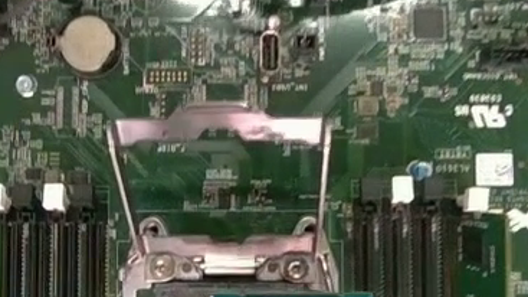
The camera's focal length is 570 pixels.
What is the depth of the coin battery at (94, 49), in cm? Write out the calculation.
True size ≈ 2.3 cm
Endpoints: (66, 21), (113, 68)
Size in pixels = √((113 - 66)² + (68 - 21)²) = 66 px
Depth = focal length × true size / size in pixels = 570 × 2.3 / 66 = 19.9 cm
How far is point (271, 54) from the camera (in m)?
0.20
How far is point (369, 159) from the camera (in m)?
0.20
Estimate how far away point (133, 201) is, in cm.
20.3
